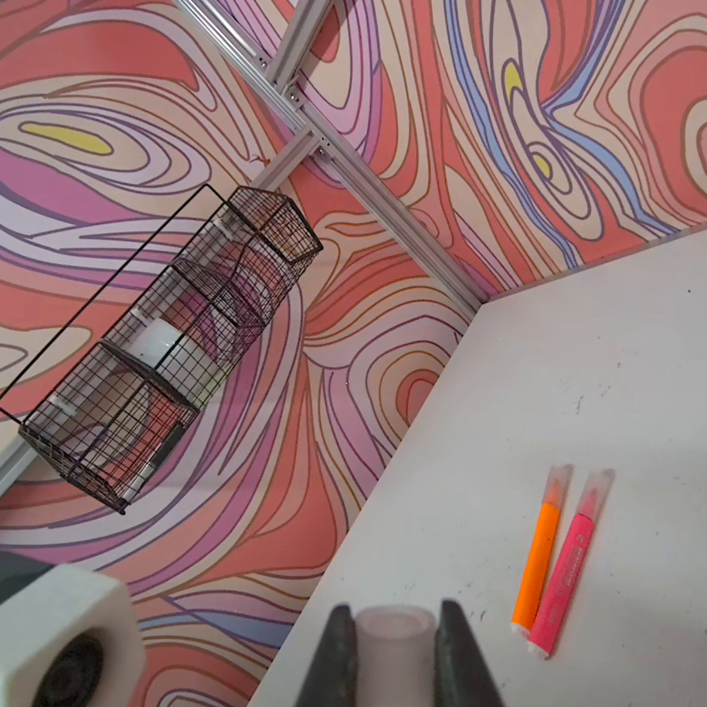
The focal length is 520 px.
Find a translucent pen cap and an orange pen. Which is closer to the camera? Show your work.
Translucent pen cap: at (395, 646), depth ≈ 8.1 cm
Orange pen: at (537, 565), depth ≈ 40.5 cm
Comparison: 8.1 < 40.5
Answer: translucent pen cap
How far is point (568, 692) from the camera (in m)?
0.331
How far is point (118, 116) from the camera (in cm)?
68.8
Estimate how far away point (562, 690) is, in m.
0.335
